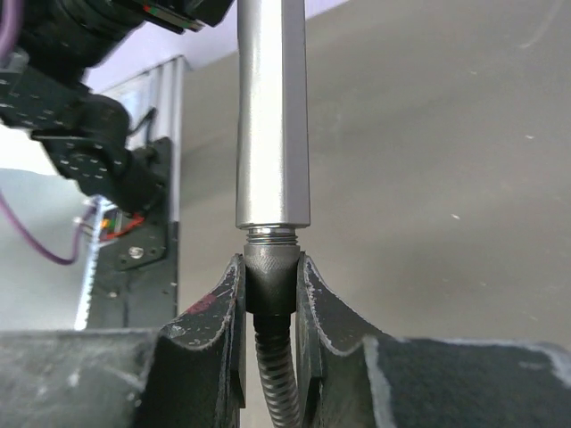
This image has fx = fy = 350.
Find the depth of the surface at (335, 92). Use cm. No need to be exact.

44cm

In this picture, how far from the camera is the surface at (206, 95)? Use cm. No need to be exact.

54cm

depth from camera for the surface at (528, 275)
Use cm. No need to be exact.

27cm

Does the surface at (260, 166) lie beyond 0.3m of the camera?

no

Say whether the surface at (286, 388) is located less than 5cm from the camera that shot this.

no

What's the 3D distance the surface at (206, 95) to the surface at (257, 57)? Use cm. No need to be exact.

44cm

